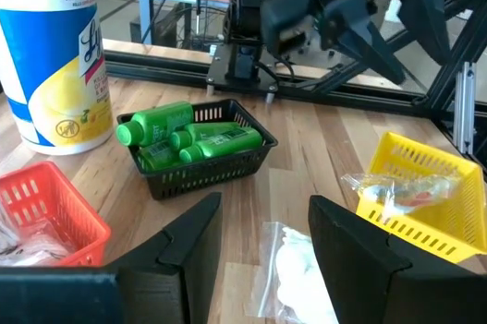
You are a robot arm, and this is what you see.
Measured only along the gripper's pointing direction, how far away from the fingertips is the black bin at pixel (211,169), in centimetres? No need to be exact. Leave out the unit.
20
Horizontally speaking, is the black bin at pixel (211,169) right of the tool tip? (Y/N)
N
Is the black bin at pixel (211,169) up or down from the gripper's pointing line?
down
